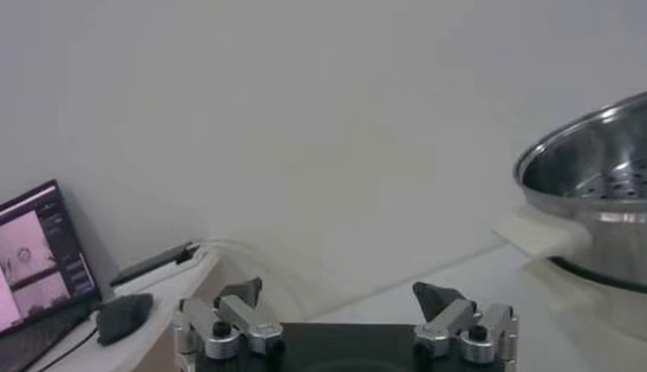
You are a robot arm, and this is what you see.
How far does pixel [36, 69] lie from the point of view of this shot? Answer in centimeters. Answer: The camera is separated from pixel [36, 69] by 70.1 cm.
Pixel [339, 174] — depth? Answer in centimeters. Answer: The z-distance from the camera to pixel [339, 174] is 70.2 cm.
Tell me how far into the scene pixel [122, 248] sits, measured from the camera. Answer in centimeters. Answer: As far as I can tell, pixel [122, 248] is 77.6 cm from the camera.
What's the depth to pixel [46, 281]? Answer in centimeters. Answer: In camera coordinates, pixel [46, 281] has a depth of 75.0 cm.
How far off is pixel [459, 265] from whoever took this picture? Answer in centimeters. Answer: Pixel [459, 265] is at a depth of 70.6 cm.
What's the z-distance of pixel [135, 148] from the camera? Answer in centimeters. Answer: The camera is separated from pixel [135, 148] by 72.2 cm.
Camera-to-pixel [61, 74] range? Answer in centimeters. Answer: The picture puts pixel [61, 74] at a depth of 70.0 cm.
